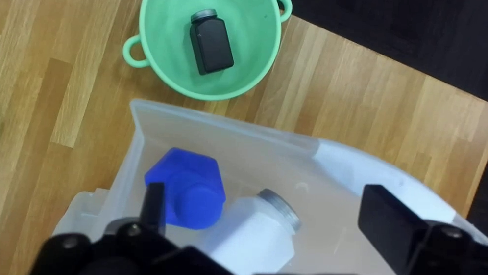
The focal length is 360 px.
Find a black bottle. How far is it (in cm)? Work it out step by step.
Position in the image: (212, 44)
Endpoints: (202, 10), (217, 71)
Size in the image = √((217 − 202)² + (71 − 10)²) = 63 px
True size ≈ 6.9 cm
Depth = focal length × true size / size in the image = 360 × 6.9 / 63 = 39.4 cm
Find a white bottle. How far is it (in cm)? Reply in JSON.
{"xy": [249, 241], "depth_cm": 19.2}
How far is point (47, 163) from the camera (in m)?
0.423
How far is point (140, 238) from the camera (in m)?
0.111
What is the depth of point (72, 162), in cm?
42.8
